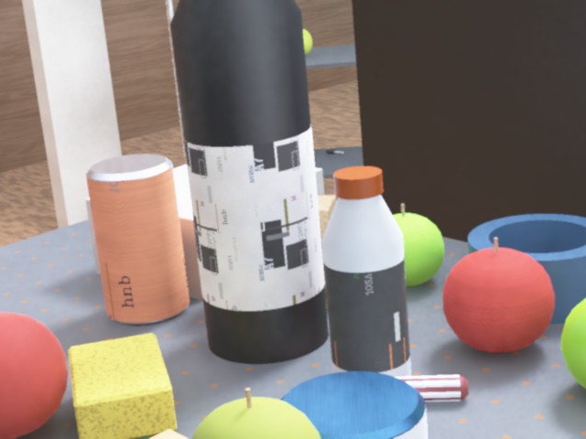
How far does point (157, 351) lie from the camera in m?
0.70

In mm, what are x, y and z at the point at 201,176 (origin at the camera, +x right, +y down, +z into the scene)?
(-61, -28, 729)

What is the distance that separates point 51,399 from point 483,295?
0.919 ft

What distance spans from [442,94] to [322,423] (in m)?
0.75

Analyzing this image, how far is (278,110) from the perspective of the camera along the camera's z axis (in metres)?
0.71

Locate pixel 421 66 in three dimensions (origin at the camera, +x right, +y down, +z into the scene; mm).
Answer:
(152, -181, 1296)

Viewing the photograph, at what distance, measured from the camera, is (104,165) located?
83.0 cm

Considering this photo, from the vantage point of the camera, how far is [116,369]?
68.0cm

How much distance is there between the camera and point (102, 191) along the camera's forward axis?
31.82 inches

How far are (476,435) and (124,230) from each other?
0.31 meters

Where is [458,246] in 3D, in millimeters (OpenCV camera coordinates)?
(143, 23, 951)

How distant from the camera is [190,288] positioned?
0.88 metres

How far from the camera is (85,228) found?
1099 millimetres

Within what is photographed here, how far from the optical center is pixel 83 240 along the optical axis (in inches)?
41.81

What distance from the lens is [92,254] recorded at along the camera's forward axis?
1.02 m

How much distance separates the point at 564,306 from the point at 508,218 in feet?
0.36
